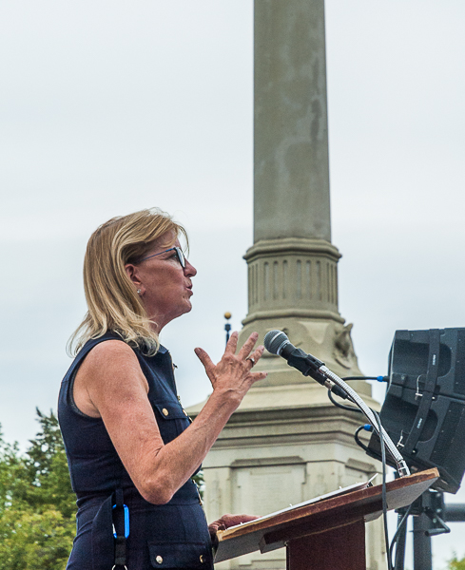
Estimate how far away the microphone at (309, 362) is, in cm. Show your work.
Edge pixels: (265, 335), (348, 397)
Physical size parallel to the image plane ~ 34.5 cm
Apparent size = sqrt((348 - 265)**2 + (397 - 335)**2) = 104 px
Focal length ~ 1920 px
Distance = focal length * physical size / apparent size = 1920 * 34.5 / 104 = 636.9 cm
